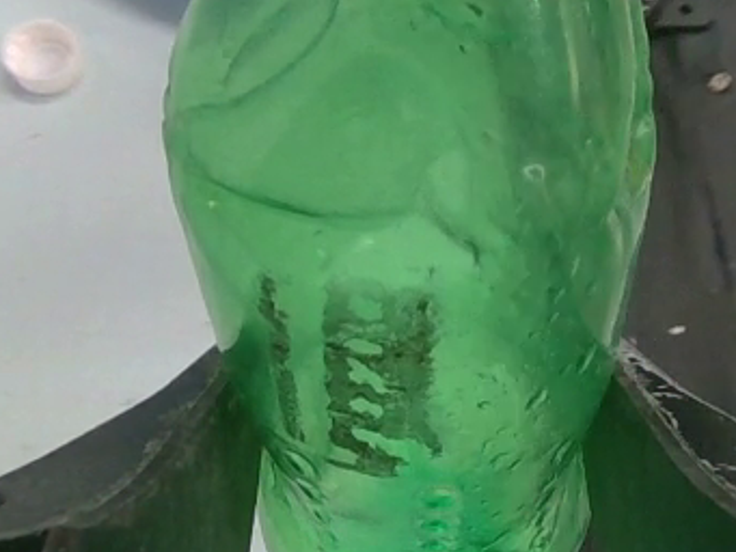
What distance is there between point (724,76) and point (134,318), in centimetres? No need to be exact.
29 cm.

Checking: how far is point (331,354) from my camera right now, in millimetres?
104 mm.

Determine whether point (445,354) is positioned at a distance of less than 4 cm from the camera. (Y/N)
N.

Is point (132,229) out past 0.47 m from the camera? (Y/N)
N.

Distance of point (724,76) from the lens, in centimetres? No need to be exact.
40 cm.

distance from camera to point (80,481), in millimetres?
85 mm.

